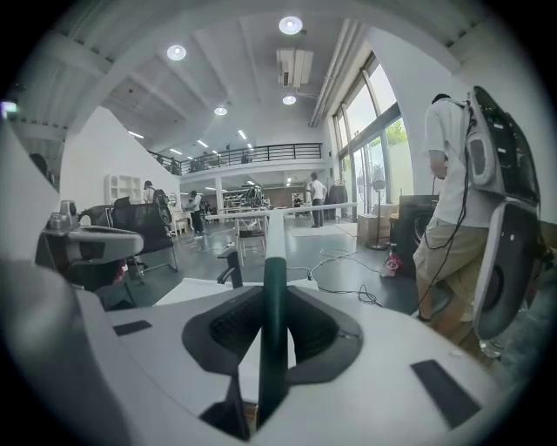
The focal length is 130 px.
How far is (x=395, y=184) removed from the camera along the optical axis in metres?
2.18

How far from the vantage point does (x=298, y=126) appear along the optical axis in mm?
5290

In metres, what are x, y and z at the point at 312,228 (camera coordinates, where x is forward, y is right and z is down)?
(3.631, 0.967, 0.221)

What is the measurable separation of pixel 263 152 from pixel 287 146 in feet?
3.75

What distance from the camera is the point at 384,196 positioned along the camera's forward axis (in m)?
2.56

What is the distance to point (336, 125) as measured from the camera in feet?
13.85

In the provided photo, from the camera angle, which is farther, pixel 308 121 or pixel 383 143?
pixel 308 121

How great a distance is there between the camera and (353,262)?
1567mm

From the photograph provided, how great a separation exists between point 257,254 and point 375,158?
3494 millimetres

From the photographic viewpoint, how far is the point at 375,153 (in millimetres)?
2609

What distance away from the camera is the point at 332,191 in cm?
425.2

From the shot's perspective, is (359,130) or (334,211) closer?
(359,130)

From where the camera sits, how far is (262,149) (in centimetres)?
557.0

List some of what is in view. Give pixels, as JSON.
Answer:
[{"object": "handle", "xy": [274, 327]}, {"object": "blade", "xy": [291, 210]}]

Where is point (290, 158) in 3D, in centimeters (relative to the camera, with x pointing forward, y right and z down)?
(554.8, 56.4, -280.4)

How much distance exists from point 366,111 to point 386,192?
2184 mm

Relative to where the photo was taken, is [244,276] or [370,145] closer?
[244,276]

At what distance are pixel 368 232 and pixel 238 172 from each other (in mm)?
5362
